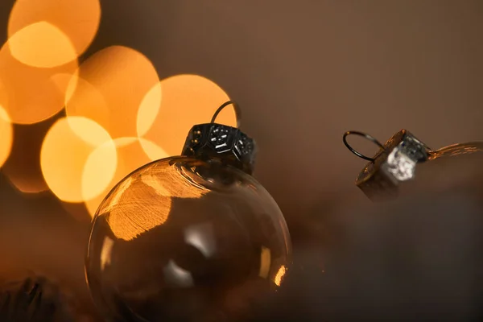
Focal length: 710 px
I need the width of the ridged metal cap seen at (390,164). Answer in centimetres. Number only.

1.5

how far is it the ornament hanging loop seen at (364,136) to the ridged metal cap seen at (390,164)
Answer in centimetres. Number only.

1.0

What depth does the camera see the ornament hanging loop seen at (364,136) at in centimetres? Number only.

14.9

